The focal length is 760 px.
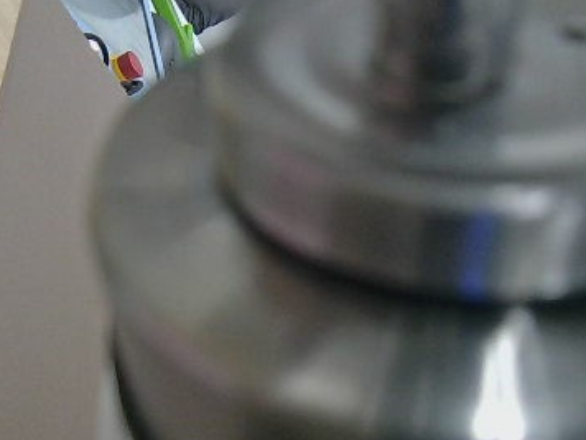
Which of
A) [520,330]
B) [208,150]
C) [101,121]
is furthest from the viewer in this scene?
[101,121]

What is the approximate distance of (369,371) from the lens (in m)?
0.183

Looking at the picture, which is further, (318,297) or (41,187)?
(41,187)

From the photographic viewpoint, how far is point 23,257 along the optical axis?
37.5cm

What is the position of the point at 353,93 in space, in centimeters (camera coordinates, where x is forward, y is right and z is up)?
(24.1, 1.9, 3.9)

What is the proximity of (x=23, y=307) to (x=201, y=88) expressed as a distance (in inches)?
5.53

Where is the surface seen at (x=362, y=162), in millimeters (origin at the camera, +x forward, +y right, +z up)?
(213, 19, 16)

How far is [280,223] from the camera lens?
219mm

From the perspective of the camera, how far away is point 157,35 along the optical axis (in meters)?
1.000

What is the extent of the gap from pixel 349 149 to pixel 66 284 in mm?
236

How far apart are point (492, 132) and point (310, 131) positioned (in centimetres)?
5.4

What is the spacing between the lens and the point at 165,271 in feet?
0.726

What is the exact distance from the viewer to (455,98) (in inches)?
9.17

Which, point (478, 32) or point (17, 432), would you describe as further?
point (17, 432)

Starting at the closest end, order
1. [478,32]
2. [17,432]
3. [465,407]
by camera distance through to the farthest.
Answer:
[465,407] → [478,32] → [17,432]

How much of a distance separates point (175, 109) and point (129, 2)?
682 mm

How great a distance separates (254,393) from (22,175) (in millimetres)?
268

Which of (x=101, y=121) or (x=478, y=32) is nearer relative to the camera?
(x=478, y=32)

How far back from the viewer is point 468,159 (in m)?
0.216

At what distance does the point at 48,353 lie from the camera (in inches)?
14.22

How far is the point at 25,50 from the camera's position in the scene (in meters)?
0.464

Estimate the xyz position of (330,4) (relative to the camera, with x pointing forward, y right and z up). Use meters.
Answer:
(0.277, 0.013, 0.076)
